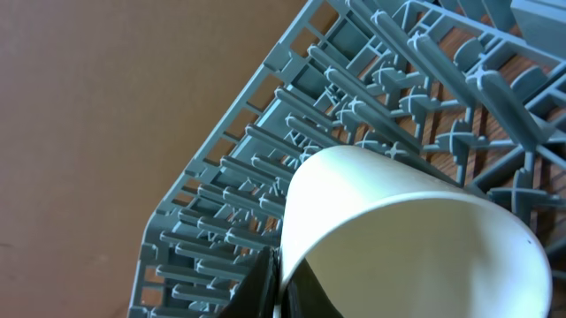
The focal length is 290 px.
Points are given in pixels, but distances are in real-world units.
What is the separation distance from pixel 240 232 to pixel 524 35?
25.5cm

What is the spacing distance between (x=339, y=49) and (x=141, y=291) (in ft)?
1.311

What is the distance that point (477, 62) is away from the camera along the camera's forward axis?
0.219 meters

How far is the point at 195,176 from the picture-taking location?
0.407 m

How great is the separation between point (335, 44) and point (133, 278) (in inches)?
25.54

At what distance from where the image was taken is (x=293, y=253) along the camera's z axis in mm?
81

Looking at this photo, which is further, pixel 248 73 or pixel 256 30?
pixel 248 73

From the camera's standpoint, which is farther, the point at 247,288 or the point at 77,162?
the point at 77,162

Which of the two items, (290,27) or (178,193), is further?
(178,193)

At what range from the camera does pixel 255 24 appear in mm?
364

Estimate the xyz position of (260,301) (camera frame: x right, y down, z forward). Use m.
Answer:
(-0.004, 0.030, 0.060)

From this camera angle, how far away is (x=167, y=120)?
0.421m

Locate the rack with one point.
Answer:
(256, 168)

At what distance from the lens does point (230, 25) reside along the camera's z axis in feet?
1.174

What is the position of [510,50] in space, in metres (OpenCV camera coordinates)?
(0.168, -0.078, 0.208)

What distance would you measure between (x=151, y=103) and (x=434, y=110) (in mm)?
351

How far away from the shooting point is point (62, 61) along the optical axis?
0.343 meters

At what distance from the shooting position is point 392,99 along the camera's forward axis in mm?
275
